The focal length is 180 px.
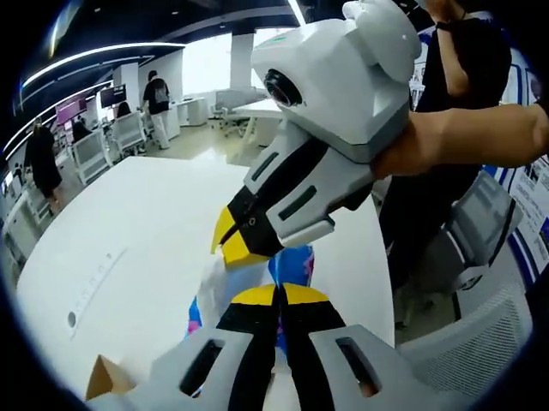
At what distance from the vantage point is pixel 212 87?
3.927 meters

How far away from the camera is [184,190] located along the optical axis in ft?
1.580

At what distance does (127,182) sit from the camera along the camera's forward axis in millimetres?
507

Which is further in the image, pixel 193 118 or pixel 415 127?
pixel 193 118

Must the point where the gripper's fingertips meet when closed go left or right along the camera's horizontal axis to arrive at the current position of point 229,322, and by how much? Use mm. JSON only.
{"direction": "left", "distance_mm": 19}

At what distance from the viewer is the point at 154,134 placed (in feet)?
8.917

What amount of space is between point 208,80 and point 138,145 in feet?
9.266

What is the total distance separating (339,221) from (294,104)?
371mm

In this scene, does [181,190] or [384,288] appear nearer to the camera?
[384,288]

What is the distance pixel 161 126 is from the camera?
8.615ft

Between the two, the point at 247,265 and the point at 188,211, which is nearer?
the point at 247,265

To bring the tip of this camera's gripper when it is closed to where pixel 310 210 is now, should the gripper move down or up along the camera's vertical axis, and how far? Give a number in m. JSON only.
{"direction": "up", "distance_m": 0.047}

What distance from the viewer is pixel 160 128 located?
8.665ft

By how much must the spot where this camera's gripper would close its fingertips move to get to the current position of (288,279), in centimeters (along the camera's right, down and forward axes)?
(0.8, 0.5, 0.1)

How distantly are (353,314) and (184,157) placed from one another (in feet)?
9.757

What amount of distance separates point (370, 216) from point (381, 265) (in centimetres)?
15.3

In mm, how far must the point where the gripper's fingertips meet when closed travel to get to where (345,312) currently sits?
202

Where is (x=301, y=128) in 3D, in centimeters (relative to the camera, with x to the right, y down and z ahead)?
(1.4, -5.2, 11.5)

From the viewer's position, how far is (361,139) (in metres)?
0.066

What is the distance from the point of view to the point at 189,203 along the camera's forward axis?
0.438 metres

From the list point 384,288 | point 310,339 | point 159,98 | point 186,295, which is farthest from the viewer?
point 159,98

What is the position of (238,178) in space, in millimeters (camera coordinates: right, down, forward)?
(-130, -79, 546)

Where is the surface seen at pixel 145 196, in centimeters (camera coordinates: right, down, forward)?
(-42.1, -2.4, 44.9)

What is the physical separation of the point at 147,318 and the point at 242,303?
0.273 meters

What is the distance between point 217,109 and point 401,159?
4.515 metres

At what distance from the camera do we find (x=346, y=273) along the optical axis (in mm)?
303

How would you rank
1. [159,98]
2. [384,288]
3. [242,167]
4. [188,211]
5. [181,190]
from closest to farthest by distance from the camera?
[384,288]
[188,211]
[181,190]
[242,167]
[159,98]
